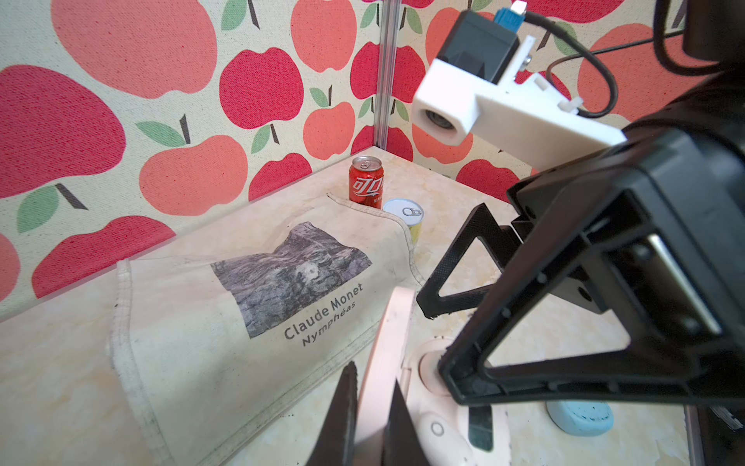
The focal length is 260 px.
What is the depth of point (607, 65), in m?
0.473
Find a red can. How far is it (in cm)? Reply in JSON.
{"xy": [366, 170], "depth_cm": 45.5}
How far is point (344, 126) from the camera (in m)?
0.745
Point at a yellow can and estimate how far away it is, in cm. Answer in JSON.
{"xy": [402, 207], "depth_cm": 47.6}
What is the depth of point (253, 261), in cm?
35.2
